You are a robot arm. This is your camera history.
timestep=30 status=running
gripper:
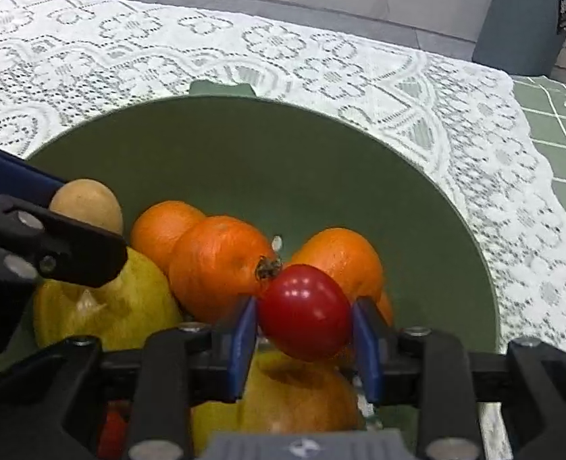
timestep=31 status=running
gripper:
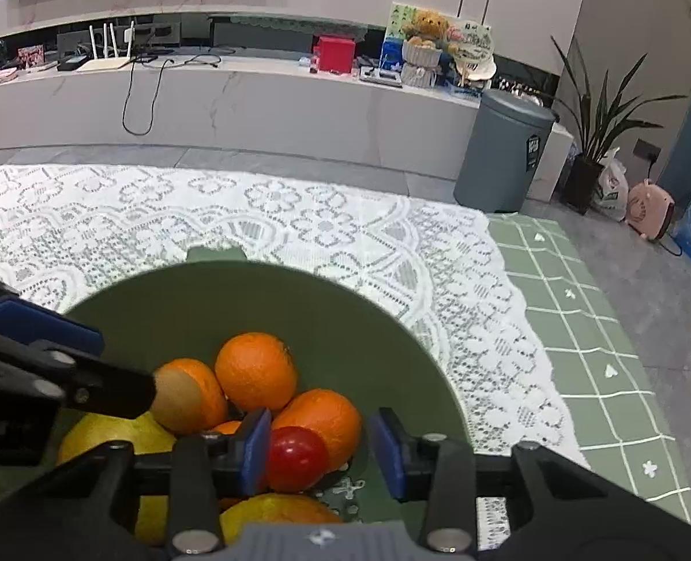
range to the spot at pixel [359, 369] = 21.8 centimeters.
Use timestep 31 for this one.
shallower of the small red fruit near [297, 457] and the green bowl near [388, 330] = The small red fruit.
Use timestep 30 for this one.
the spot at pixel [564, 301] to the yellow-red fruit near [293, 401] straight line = 20.7 centimeters.
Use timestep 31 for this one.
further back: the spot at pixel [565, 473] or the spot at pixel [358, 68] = The spot at pixel [358, 68].
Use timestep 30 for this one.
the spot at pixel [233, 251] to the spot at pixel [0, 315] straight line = 11.8 centimeters.
